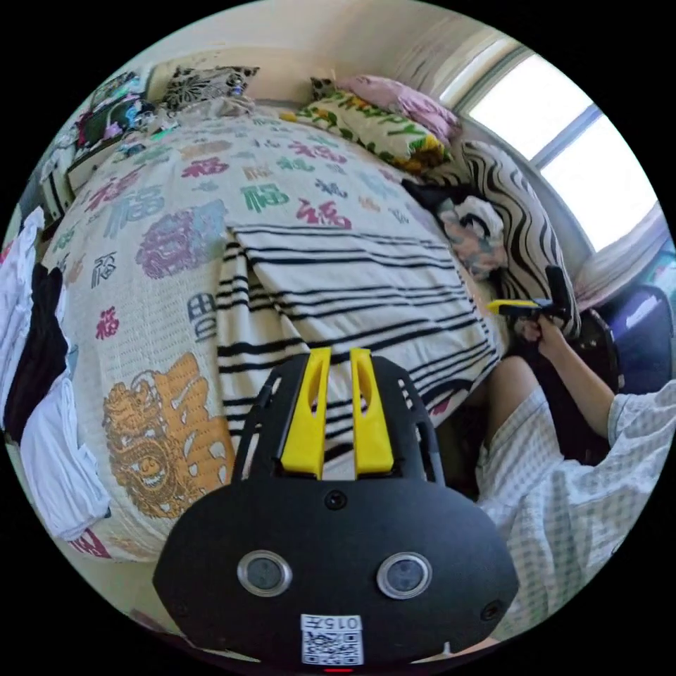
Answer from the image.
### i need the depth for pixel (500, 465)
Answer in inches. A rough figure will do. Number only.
11

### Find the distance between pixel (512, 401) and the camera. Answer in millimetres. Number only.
373

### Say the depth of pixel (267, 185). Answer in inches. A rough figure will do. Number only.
13

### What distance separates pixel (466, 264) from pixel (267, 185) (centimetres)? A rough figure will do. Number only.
63

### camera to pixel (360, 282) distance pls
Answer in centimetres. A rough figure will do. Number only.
32

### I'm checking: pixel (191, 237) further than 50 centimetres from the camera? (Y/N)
N

